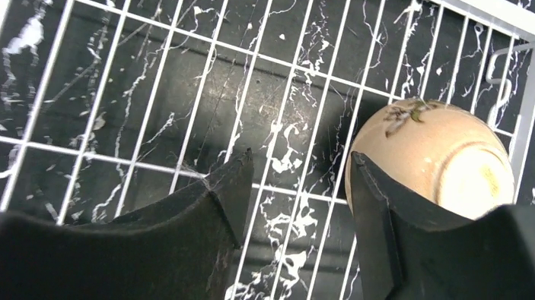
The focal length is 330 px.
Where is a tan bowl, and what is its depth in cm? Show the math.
Pixel: (436, 148)
Opposite edges: (376, 112), (513, 195)
Apparent size = sqrt((513 - 376)^2 + (195 - 112)^2) = 160 px
Actual size: about 10.3 cm
Depth = focal length * actual size / apparent size = 330 * 10.3 / 160 = 21.2 cm
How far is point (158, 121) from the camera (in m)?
0.238
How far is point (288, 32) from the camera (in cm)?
26.8
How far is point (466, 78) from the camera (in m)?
0.327
